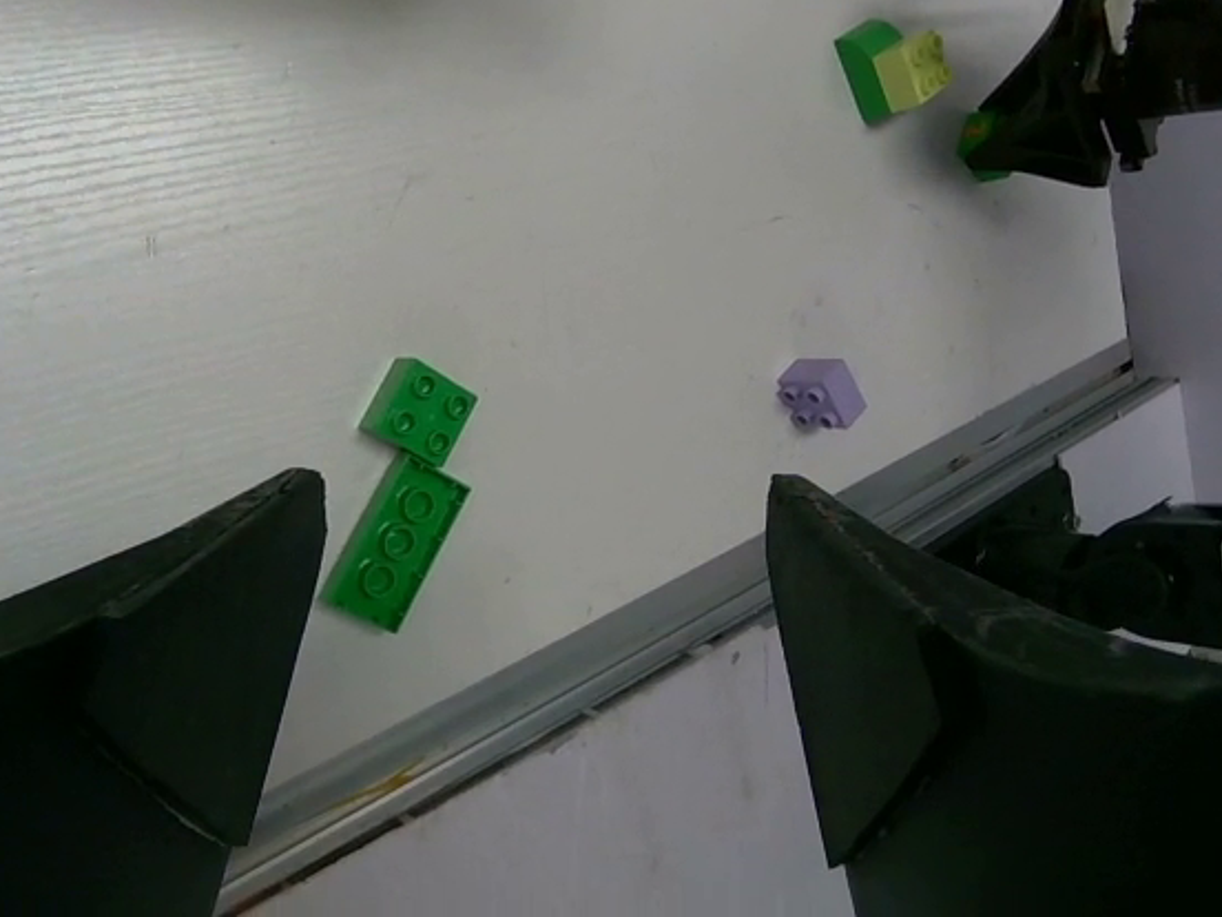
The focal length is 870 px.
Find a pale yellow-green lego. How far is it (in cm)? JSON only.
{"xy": [915, 74], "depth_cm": 45.8}
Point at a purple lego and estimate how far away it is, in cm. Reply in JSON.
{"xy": [822, 395], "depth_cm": 43.9}
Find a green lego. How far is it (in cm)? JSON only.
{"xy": [384, 563], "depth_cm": 33.5}
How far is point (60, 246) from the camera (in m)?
0.280
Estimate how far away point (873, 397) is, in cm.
50.1
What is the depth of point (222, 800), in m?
0.108
